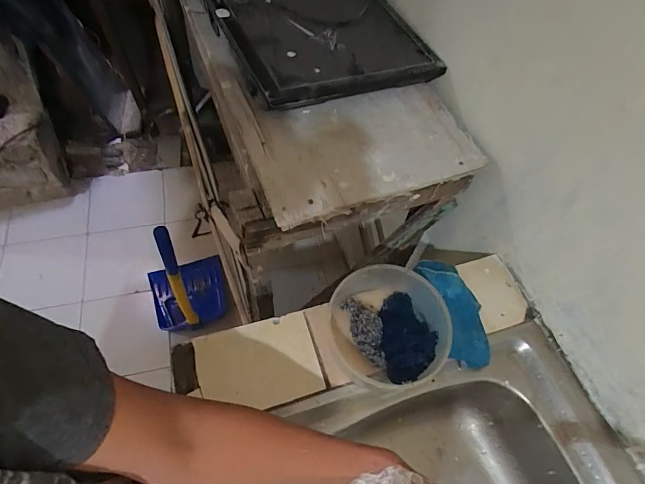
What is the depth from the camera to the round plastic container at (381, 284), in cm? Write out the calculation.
Edges: (390, 264), (390, 390)
Real span parallel to the image plane ≈ 18.3 cm
Span in pixels = 390 - 264 = 126 px
Focal length ≈ 390 px
Depth = focal length × real span / span in pixels = 390 × 18.3 / 126 = 56.6 cm
